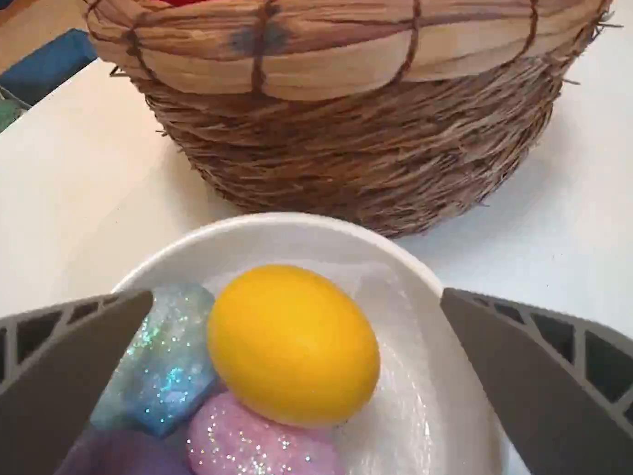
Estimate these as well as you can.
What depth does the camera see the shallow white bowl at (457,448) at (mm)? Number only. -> 127
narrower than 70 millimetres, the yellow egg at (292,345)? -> Yes.
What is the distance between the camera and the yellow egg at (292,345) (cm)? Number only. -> 10.7
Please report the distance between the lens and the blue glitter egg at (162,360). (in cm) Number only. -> 12.8
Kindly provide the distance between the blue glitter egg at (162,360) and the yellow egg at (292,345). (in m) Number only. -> 0.046
